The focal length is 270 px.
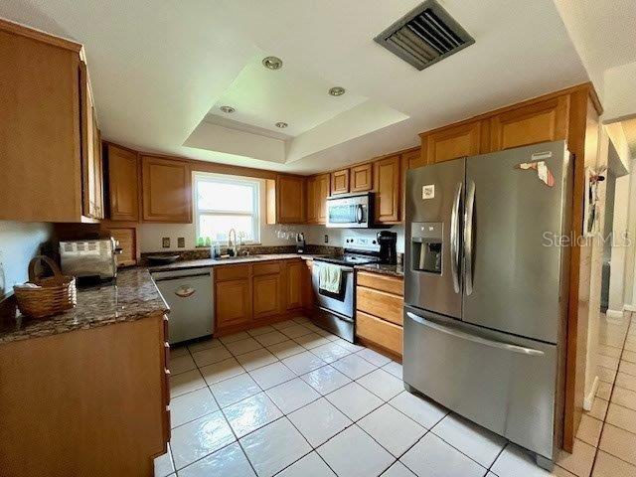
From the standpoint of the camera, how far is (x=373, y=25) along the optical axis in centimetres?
110

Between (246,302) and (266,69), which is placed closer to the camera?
(266,69)

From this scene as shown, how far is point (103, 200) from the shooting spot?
101 inches

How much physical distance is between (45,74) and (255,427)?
2.19 metres

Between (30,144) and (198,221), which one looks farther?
(198,221)

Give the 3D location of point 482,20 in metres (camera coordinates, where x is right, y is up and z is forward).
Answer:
(0.66, 0.88, 1.07)

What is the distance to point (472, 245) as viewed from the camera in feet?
5.41

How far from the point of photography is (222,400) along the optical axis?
79.4 inches

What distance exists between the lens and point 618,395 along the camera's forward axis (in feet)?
6.85

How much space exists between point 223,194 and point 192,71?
2390mm

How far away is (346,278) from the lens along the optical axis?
120 inches

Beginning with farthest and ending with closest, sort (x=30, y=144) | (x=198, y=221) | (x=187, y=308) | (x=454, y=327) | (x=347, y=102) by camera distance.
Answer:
(x=198, y=221) → (x=187, y=308) → (x=347, y=102) → (x=454, y=327) → (x=30, y=144)

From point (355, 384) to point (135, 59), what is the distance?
263 cm

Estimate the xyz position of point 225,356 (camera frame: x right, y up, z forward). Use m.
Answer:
(-0.95, -1.20, 2.72)

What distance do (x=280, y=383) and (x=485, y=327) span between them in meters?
1.63

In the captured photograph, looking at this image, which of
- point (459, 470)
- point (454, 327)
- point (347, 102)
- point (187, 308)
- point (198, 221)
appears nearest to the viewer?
point (459, 470)

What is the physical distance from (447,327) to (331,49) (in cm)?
181

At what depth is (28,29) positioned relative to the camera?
1109 mm

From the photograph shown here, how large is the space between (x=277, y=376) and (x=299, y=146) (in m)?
2.45

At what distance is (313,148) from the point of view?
292 centimetres

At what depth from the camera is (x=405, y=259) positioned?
208 centimetres

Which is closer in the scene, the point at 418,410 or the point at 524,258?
the point at 524,258

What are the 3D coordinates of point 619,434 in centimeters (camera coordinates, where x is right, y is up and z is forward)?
(192, -125, 169)
